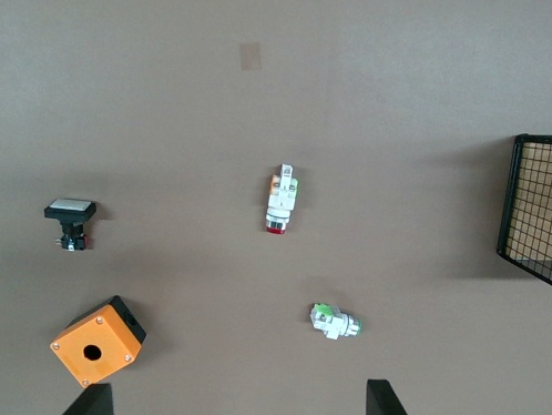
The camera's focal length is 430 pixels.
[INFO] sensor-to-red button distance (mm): 503
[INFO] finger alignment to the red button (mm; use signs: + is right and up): 23, 67
